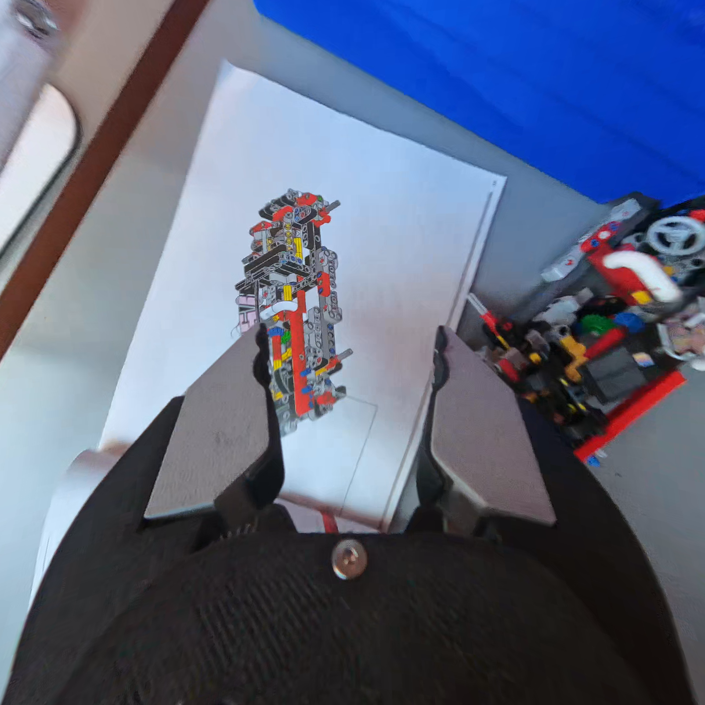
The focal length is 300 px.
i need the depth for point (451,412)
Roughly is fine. 0.08 metres
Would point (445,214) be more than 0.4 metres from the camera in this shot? No
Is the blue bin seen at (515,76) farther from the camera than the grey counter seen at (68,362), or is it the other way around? The grey counter
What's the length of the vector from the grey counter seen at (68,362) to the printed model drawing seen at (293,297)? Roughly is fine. 0.15 metres
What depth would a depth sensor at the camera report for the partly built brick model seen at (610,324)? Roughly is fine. 0.17 metres
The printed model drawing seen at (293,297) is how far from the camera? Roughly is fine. 0.19 metres
